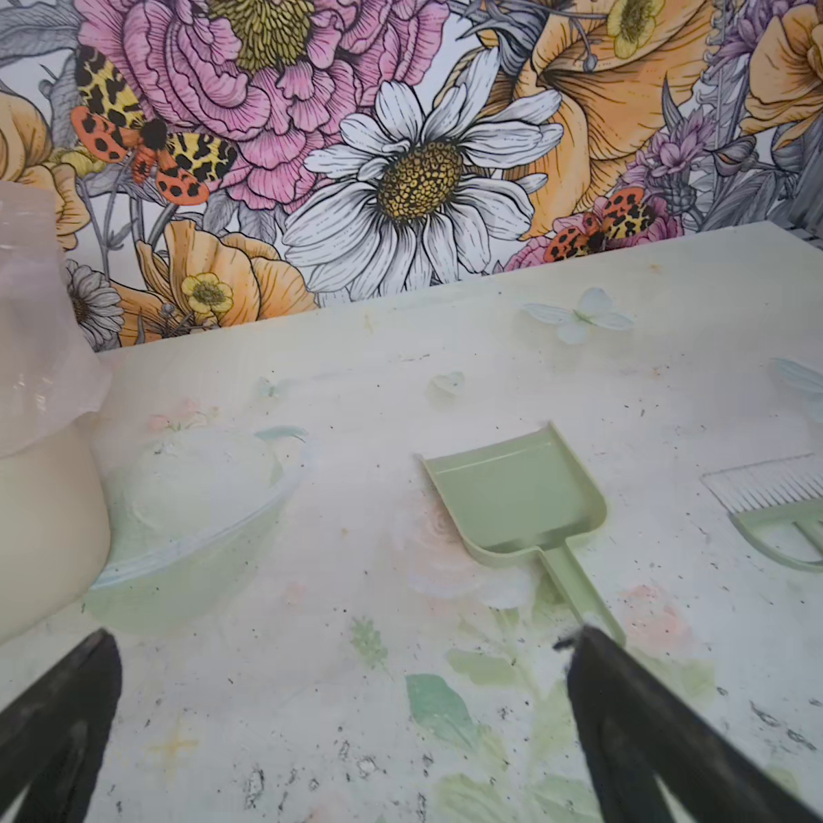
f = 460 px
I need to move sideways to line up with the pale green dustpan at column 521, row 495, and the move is 15 cm to the right.
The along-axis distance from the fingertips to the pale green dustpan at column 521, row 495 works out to 26 cm.
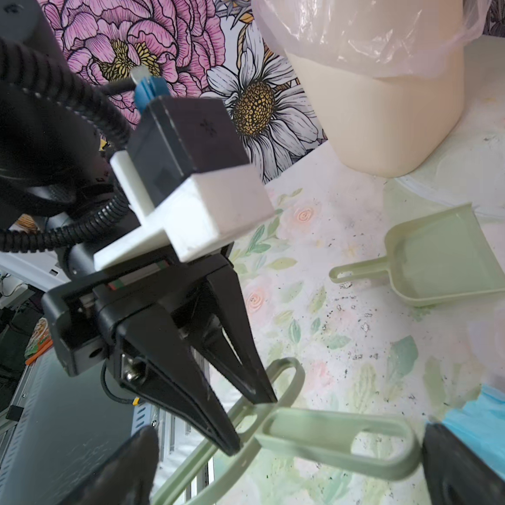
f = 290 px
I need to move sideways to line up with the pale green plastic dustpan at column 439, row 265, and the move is 19 cm to the right.
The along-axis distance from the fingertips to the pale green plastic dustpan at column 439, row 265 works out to 26 cm.
